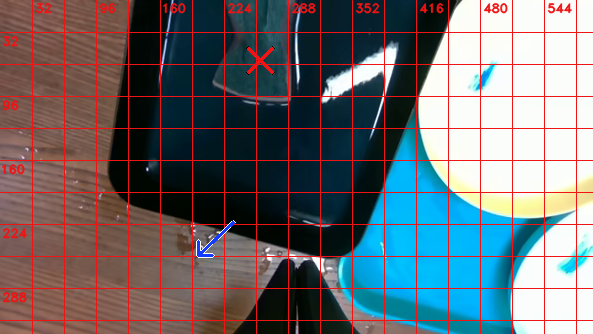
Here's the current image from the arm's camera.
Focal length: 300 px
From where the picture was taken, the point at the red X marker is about 200 mm away.
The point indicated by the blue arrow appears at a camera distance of 272 mm.
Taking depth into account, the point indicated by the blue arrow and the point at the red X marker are 180 mm apart.
